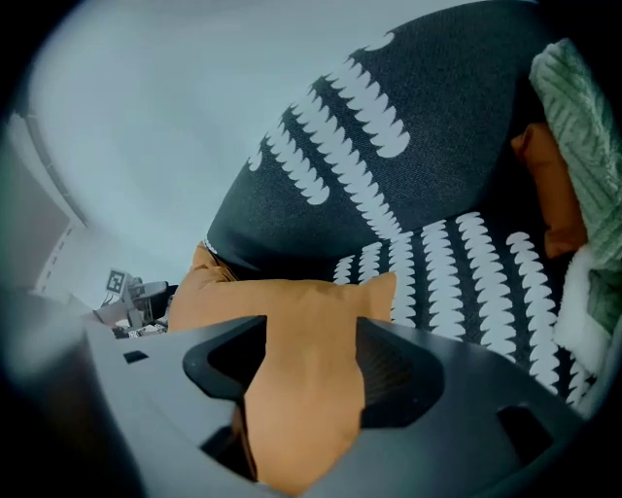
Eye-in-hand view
Which would the camera see as farther away: the spot at pixel x=252, y=216 or the spot at pixel x=410, y=264? Reply in plain English.
Answer:
The spot at pixel x=252, y=216 is further away.
From the camera, how far is the spot at pixel x=250, y=263? Reply in plain English.
Answer:
Approximately 49.1cm.
I want to know how far the spot at pixel x=362, y=278 is from the camera. Reply in plain English.
Answer:
That's 28.6cm.
Which has more distance from the camera: the spot at pixel x=198, y=162 or the spot at pixel x=209, y=242? Reply in plain English.
Answer:
My answer is the spot at pixel x=209, y=242.
what depth is the spot at pixel x=202, y=141 at
Reply in plain English.
Answer:
Close to 25.4cm.
Could you tell me how far apart the spot at pixel x=252, y=216 and the spot at pixel x=209, y=242 really are? Reply in plain English.
Answer:
It comes to 34.2cm.
